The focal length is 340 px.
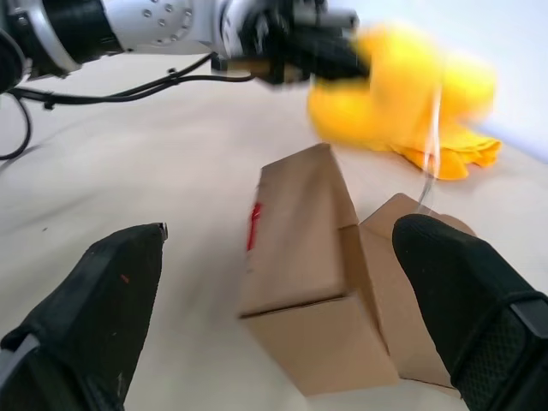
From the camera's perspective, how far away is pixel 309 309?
14.0cm

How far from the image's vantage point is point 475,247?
0.234 feet

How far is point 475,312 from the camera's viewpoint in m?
0.064

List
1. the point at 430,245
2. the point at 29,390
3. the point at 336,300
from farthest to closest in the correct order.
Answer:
the point at 336,300
the point at 430,245
the point at 29,390

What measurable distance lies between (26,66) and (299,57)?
0.193 metres

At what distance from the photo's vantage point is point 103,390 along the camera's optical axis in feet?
0.206

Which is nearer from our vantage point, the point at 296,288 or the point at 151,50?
the point at 296,288

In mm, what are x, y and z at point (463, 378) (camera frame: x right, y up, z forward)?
(40, -36, 68)

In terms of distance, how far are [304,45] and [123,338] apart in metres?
0.192

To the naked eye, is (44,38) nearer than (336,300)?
No

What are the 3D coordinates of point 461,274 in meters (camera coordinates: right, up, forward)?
(0.039, -0.015, 0.069)

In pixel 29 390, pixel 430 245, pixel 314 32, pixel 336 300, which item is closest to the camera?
pixel 29 390

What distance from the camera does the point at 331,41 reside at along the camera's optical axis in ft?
0.679

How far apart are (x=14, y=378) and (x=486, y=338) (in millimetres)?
80

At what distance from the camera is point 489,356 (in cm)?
6.1

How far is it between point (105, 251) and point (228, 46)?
0.648 feet

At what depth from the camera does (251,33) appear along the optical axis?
21.5 cm

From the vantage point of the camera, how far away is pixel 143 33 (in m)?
0.240

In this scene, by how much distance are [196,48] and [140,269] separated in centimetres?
22.1

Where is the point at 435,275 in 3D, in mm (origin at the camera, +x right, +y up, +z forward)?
(39, -17, 78)

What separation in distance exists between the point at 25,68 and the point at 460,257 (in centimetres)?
29.2

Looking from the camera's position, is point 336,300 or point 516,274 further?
point 336,300

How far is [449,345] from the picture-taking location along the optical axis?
73 millimetres
